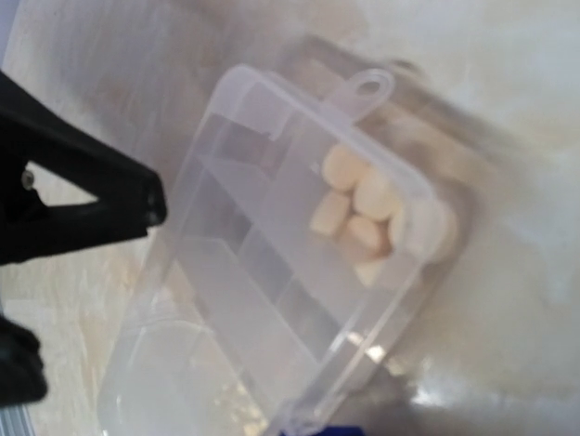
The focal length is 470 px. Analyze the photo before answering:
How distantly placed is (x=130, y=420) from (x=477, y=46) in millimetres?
177

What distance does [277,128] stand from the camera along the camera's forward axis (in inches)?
4.94

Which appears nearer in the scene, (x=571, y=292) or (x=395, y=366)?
(x=571, y=292)

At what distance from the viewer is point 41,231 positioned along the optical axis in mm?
124

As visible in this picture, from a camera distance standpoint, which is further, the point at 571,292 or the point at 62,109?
the point at 62,109

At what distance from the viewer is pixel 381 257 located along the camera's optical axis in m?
0.097

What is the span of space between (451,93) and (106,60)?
0.203 metres

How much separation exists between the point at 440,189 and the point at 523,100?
0.023 meters

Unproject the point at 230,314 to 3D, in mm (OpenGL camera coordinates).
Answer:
(-17, -28, -134)

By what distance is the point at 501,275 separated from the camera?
78 mm

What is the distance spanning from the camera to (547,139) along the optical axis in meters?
0.074

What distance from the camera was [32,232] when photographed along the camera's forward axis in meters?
0.125

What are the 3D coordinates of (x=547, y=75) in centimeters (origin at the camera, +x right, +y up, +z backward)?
(4.5, 2.5, -7.5)

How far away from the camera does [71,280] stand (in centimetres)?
23.8

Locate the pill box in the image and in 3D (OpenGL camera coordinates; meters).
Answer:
[263,282], at (-0.007, -0.017, -0.125)

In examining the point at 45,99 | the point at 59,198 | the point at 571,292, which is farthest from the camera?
the point at 45,99

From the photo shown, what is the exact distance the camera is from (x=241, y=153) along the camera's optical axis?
13.7 cm
